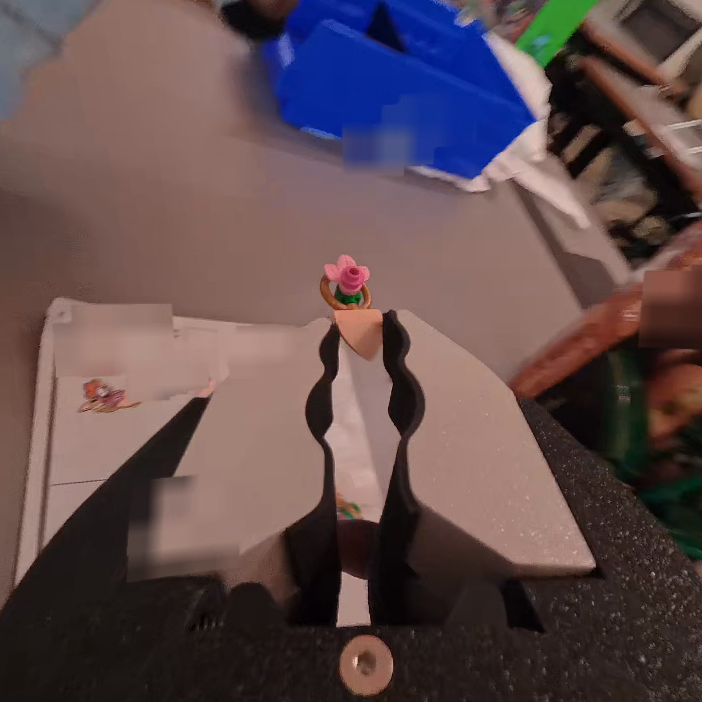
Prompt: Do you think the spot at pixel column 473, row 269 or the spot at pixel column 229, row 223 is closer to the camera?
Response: the spot at pixel column 229, row 223

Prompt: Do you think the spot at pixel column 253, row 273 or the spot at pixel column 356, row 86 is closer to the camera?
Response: the spot at pixel column 253, row 273

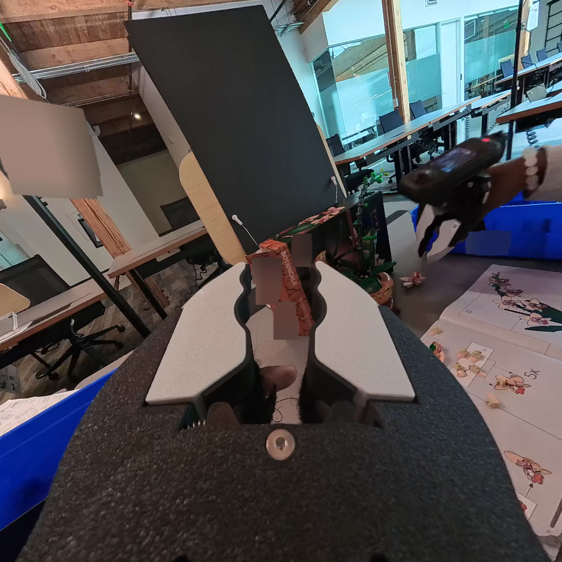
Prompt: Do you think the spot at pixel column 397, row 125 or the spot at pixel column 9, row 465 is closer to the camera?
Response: the spot at pixel column 9, row 465

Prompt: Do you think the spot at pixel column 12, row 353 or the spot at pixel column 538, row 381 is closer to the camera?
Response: the spot at pixel column 538, row 381

